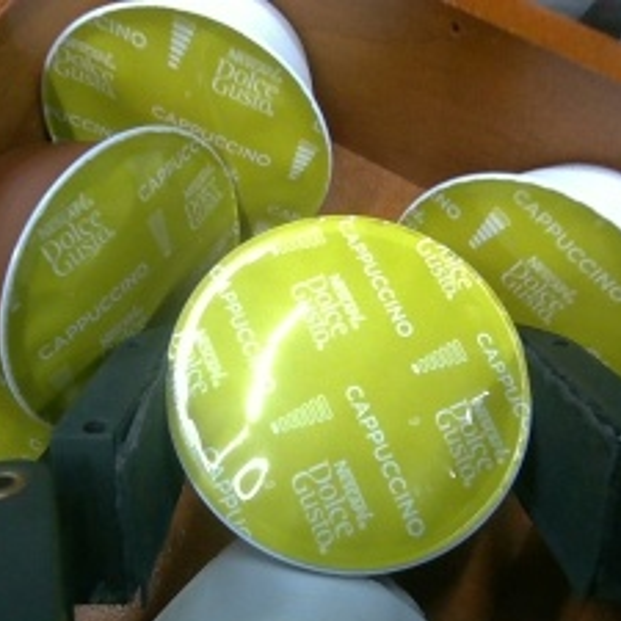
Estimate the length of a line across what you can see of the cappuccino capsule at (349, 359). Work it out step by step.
Physical span ~ 4.5 cm
Opposite edges: (349, 216), (349, 572)
Span in pixels = 572 - 216 = 356 px
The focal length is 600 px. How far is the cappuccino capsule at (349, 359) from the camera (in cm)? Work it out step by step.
Depth = focal length * physical span / span in pixels = 600 * 4.5 / 356 = 7.6 cm
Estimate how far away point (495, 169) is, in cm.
12.2
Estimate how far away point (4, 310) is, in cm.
7.8
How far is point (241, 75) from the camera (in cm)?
9.5
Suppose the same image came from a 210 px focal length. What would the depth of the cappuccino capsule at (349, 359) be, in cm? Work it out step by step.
Depth = focal length * physical span / span in pixels = 210 * 4.5 / 356 = 2.7 cm
